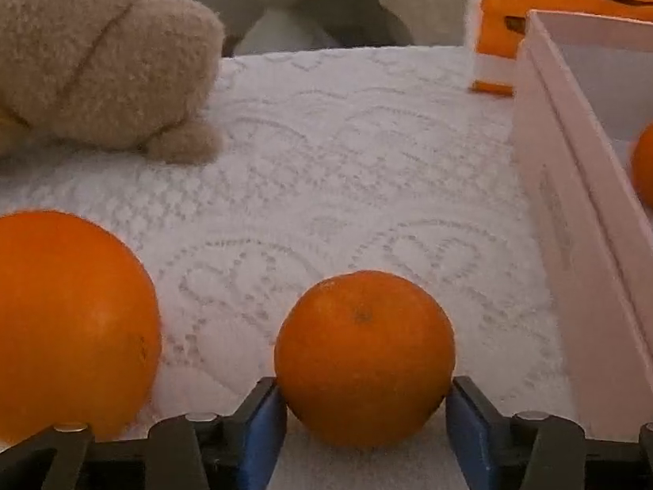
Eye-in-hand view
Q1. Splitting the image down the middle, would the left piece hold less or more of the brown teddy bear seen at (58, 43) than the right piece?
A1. more

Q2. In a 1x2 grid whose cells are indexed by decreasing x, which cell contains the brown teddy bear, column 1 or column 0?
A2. column 1

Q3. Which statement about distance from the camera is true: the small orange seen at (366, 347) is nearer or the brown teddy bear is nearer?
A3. the small orange is nearer

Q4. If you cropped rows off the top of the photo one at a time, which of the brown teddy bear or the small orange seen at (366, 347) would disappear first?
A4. the brown teddy bear

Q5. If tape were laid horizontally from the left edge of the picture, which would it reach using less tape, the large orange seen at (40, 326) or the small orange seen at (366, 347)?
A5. the large orange

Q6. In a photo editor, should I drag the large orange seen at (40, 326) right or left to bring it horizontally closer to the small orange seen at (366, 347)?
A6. right

